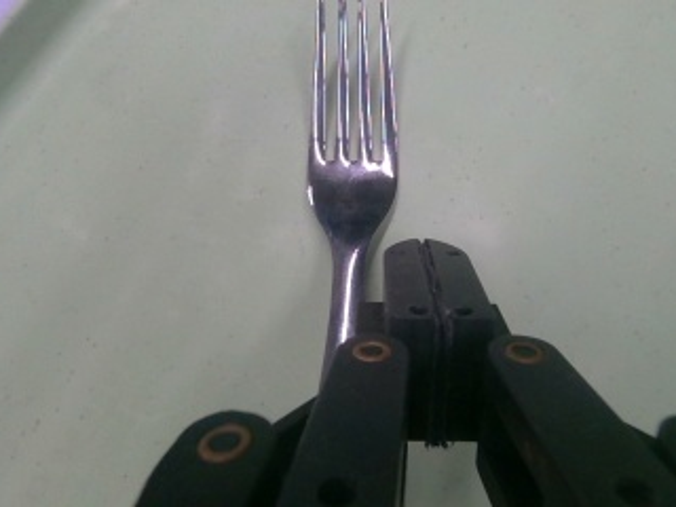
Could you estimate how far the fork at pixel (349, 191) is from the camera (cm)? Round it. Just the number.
13
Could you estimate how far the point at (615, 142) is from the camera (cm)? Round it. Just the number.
12
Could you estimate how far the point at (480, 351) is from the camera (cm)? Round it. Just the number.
7
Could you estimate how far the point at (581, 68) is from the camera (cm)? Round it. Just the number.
13
